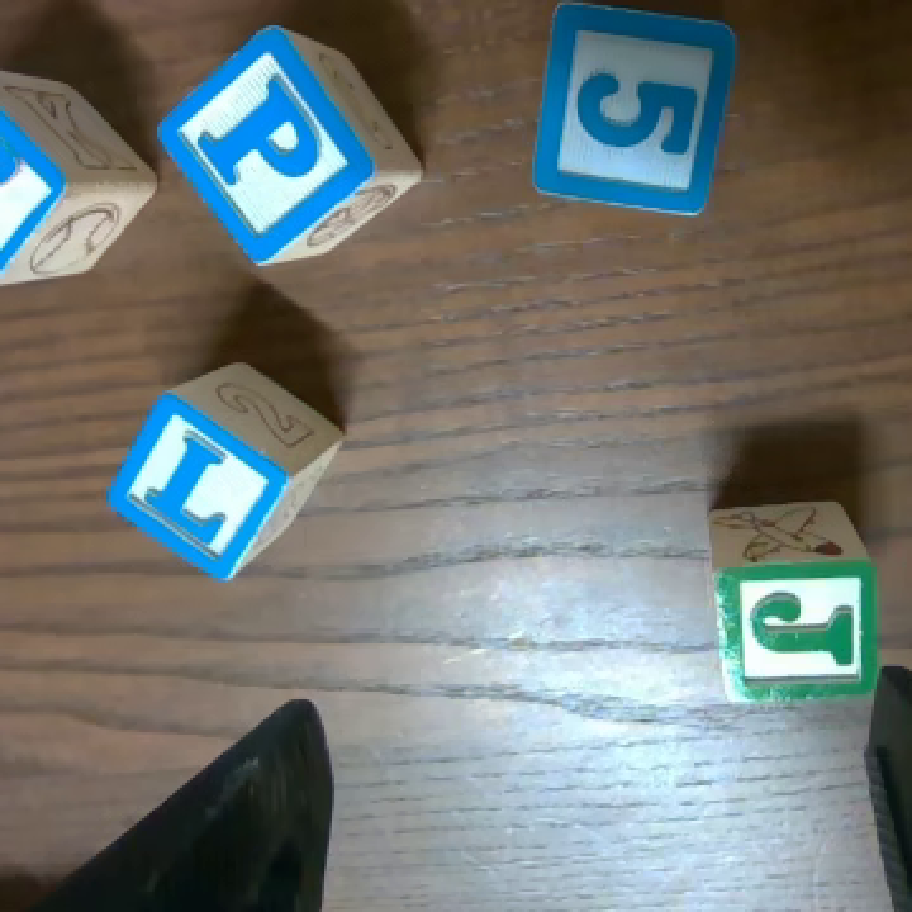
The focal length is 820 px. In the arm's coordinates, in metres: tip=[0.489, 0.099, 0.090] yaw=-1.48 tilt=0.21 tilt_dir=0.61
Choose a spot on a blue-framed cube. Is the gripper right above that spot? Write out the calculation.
Blue-framed cube: pixel (6, 168)
Spot straight below the gripper: (620, 502)
Offset right in the picture ≈ -0.111 m
Offset up in the picture ≈ 0.070 m
Picture right, in the arm's axes = (cos(yaw), sin(yaw)) = (cos(-1.48), sin(-1.48)) = (0.091, -0.996)
Picture up, in the arm's axes = (-sin(yaw), cos(yaw)) = (0.996, 0.091)
Move = offset right * picture right + offset up * picture up = -0.111 * (0.091, -0.996) + 0.070 * (0.996, 0.091) = (0.060, 0.117) m
Goal = tip + move = (0.489, 0.099) + (0.060, 0.117) = (0.549, 0.216) m
Length of the move = sqrt(0.060^2 + 0.117^2) = 0.131 m
Lined up (within 0.02 m)? 0.131 >= 0.02, so no
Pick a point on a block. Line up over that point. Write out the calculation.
Block: pixel (642, 64)
Spot straight below the gripper: (620, 502)
Offset right in the picture ≈ 0.004 m
Offset up in the picture ≈ 0.085 m
Picture right, in the arm's axes = (cos(yaw), sin(yaw)) = (cos(-1.48), sin(-1.48)) = (0.091, -0.996)
Picture up, in the arm's axes = (-sin(yaw), cos(yaw)) = (0.996, 0.091)
Move = offset right * picture right + offset up * picture up = 0.004 * (0.091, -0.996) + 0.085 * (0.996, 0.091) = (0.085, 0.004) m
Goal = tip + move = (0.489, 0.099) + (0.085, 0.004) = (0.574, 0.103) m
Length of the move = sqrt(0.085^2 + 0.004^2) = 0.085 m
Lined up before moving (within 0.02 m)? 0.085 >= 0.02, so no
